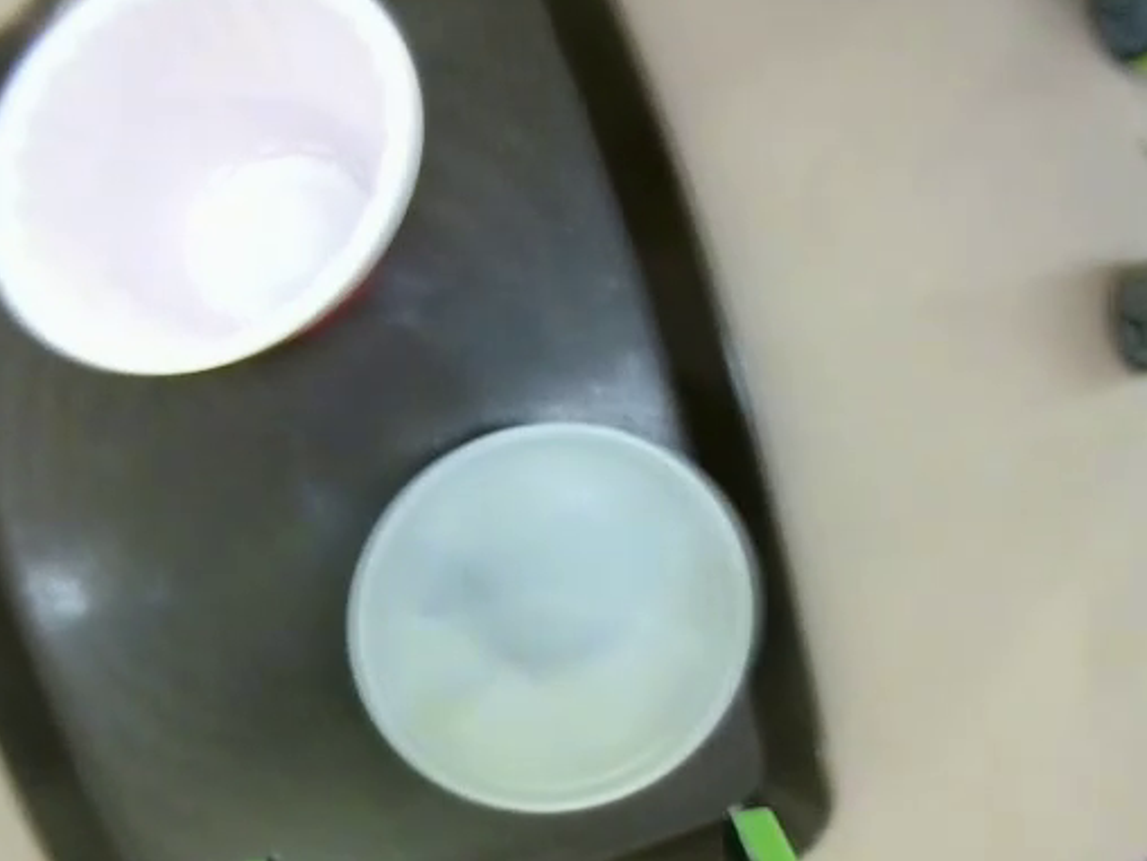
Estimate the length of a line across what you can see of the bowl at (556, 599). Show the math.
Physical span ≈ 13.4 cm
Edges: (553, 425), (553, 812)
Span in the image = 812 − 425 = 387 px
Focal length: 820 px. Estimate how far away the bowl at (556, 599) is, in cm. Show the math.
Depth = focal length × physical span / span in the image = 820 × 13.4 / 387 = 28.4 cm
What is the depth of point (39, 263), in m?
0.151
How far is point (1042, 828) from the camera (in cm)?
33.8
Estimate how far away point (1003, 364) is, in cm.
28.8
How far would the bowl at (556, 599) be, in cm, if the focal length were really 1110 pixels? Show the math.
Depth = focal length × physical span / span in the image = 1110 × 13.4 / 387 = 38.4 cm
